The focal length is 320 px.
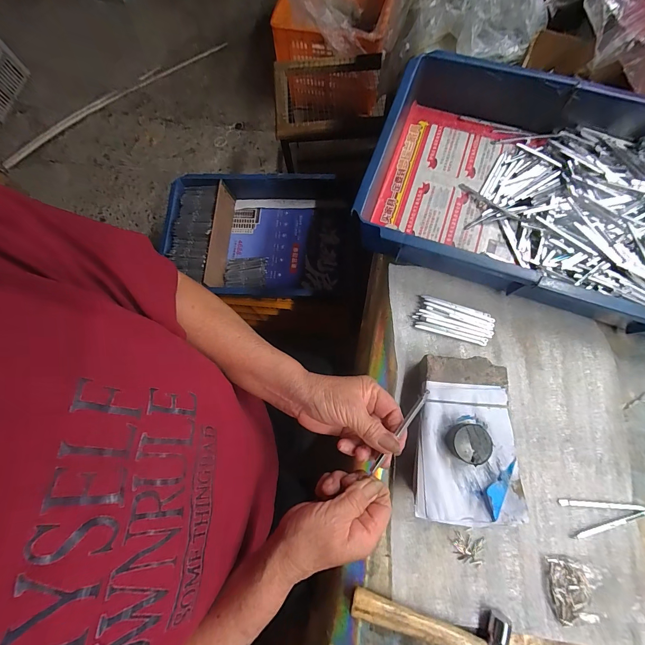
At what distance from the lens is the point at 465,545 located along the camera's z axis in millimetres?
348

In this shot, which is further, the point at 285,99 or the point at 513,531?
the point at 285,99

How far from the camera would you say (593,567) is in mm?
330

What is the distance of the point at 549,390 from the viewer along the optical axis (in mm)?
379

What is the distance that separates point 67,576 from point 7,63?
5.050 feet

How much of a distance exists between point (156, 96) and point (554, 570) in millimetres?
1589

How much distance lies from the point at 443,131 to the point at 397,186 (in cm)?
11.4

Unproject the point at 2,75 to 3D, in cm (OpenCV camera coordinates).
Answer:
(-102.4, -79.0, 101.2)

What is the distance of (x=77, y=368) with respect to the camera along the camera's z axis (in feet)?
0.609

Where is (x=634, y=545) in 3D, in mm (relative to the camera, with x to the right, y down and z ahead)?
(333, 238, 338)

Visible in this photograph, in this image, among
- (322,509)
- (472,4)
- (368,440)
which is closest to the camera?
(322,509)

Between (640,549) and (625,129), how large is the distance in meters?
0.501

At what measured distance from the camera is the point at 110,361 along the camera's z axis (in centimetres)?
20.4

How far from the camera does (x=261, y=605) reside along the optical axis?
0.247 metres

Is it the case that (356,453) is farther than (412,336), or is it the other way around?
(412,336)

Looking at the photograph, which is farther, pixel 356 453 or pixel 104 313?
pixel 356 453

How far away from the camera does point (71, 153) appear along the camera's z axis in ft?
3.442

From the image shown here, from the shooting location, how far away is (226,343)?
32.5 centimetres

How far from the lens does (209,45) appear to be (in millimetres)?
1119

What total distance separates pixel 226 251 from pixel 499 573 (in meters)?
0.713

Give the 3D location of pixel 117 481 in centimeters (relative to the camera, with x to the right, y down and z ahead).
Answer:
(-12.6, 9.8, 19.4)

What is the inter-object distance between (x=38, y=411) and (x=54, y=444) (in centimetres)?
2.0

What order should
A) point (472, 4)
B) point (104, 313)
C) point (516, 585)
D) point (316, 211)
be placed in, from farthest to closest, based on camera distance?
point (316, 211) → point (472, 4) → point (516, 585) → point (104, 313)
